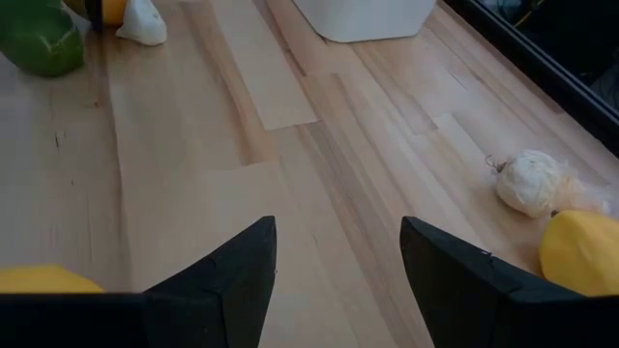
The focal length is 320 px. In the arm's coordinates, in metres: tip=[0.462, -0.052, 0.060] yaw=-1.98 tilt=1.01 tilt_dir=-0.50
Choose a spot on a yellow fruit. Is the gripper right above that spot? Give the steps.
Yellow fruit: at (578, 249)
Where the gripper would land: (314, 289)
Gap right in the picture ≈ 0.139 m
Gap up in the picture ≈ 0.018 m
Picture right, in the arm's axes = (cos(yaw), sin(yaw)) = (cos(-1.98), sin(-1.98)) = (-0.398, -0.917)
Picture up, in the arm's axes = (-sin(yaw), cos(yaw)) = (0.917, -0.398)
Move = gap right × picture right + gap up × picture up = 0.139 × (-0.398, -0.917) + 0.018 × (0.917, -0.398) = (-0.039, -0.135) m
Goal = tip + move = (0.462, -0.052) + (-0.039, -0.135) = (0.423, -0.187) m
Length of the move = √((-0.039)² + (-0.135)²) = 0.141 m
Lined up (within 0.02 m)? 0.141 ≥ 0.02, so no
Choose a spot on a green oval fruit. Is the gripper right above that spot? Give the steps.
Green oval fruit: at (42, 44)
Where the gripper would land: (314, 289)
Gap right in the picture ≈ -0.177 m
Gap up in the picture ≈ 0.130 m
Picture right, in the arm's axes = (cos(yaw), sin(yaw)) = (cos(-1.98), sin(-1.98)) = (-0.398, -0.917)
Picture up, in the arm's axes = (-sin(yaw), cos(yaw)) = (0.917, -0.398)
Move = gap right × picture right + gap up × picture up = -0.177 × (-0.398, -0.917) + 0.130 × (0.917, -0.398) = (0.190, 0.111) m
Goal = tip + move = (0.462, -0.052) + (0.190, 0.111) = (0.652, 0.059) m
Length of the move = √(0.190² + 0.111²) = 0.220 m
Lined up (within 0.02 m)? 0.220 ≥ 0.02, so no
